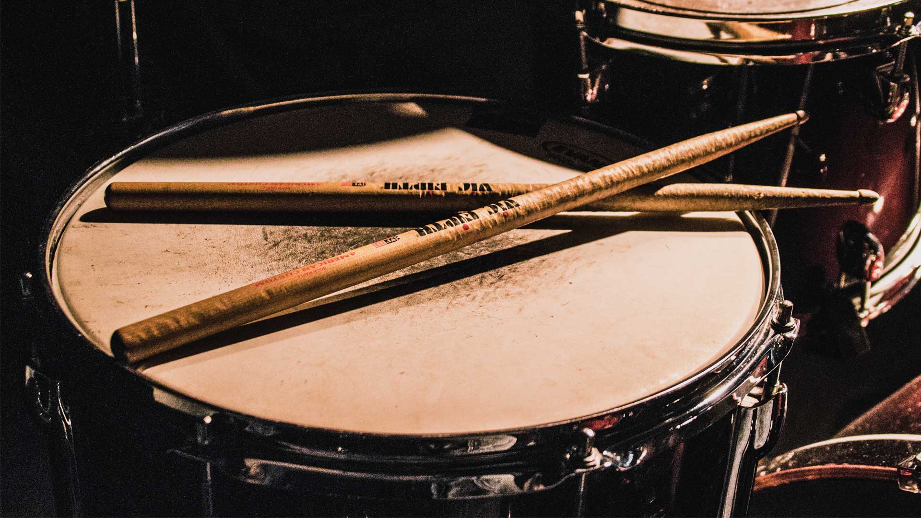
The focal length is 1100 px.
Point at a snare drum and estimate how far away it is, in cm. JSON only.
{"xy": [411, 343], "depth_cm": 51.4}
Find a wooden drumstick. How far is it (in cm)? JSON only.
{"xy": [443, 198], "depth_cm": 59.6}
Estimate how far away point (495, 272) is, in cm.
57.0
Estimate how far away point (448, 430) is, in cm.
46.4
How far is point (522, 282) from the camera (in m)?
0.561
